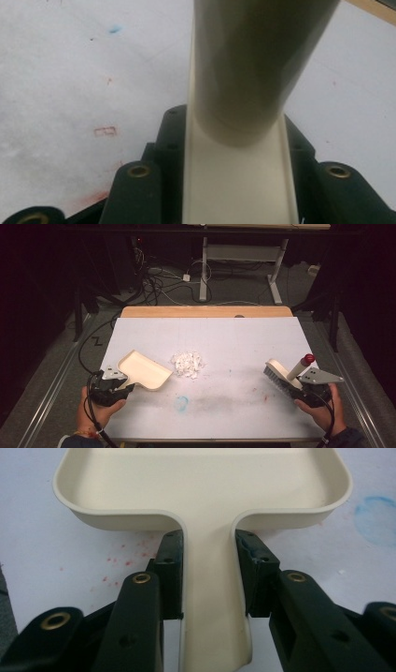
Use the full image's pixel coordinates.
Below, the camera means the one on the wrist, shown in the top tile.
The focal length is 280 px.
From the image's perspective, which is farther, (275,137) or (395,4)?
(395,4)

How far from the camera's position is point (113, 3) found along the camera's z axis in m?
0.27

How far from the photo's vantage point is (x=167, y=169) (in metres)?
0.08

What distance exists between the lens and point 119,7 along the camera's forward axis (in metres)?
0.27

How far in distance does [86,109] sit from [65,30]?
3.46 inches

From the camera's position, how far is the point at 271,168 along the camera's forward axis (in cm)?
7.6

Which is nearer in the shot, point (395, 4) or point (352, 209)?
point (352, 209)

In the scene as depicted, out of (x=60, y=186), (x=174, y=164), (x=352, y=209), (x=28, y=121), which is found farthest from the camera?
(x=28, y=121)

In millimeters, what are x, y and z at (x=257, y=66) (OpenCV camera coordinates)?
(13, -10, 62)

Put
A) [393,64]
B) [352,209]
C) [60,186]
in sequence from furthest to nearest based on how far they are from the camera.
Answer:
[393,64], [60,186], [352,209]

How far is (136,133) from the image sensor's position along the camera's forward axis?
188 millimetres

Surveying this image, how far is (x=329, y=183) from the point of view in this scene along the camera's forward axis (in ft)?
0.22

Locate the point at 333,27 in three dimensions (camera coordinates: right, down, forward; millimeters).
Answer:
(156, -98, 318)

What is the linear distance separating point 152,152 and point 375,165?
199 millimetres

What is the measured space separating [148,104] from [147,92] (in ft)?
0.04

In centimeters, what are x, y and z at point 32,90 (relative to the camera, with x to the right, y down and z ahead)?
(-11.7, -1.5, 19.4)

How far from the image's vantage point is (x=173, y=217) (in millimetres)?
73

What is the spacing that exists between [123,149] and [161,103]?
0.153 feet

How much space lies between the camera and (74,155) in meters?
0.17

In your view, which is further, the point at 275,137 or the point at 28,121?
the point at 28,121

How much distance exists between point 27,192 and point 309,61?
0.26m

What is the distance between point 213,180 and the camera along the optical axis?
74 millimetres

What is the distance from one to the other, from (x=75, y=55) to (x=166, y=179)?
0.590 ft
